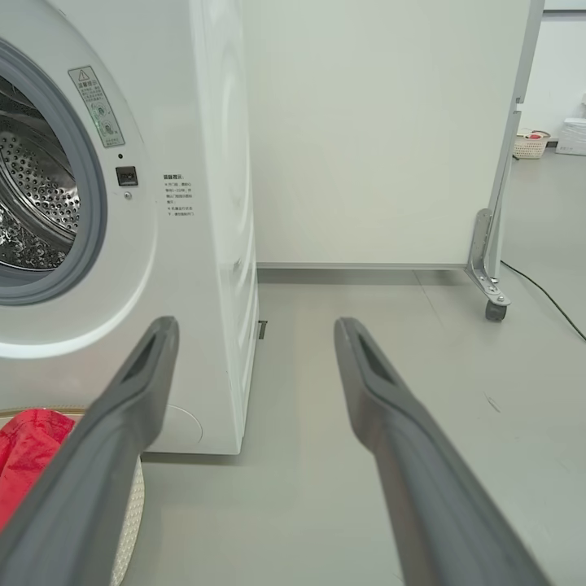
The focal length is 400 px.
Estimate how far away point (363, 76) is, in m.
0.890
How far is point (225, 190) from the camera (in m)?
0.494
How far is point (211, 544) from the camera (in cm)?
55.6
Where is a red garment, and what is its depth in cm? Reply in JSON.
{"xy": [25, 444], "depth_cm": 51.6}
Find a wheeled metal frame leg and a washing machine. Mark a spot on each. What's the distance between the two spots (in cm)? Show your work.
Wheeled metal frame leg: pixel (481, 277), depth ~ 104.8 cm
Washing machine: pixel (87, 163), depth ~ 44.0 cm
Gap in the image plane ~ 81.3 cm
Depth gap = 104.8 - 44.0 = 60.8 cm
Straight-line distance = sqrt(gap in the image plane**2 + depth gap**2) = sqrt(81.3**2 + 60.8**2) = 101.5 cm
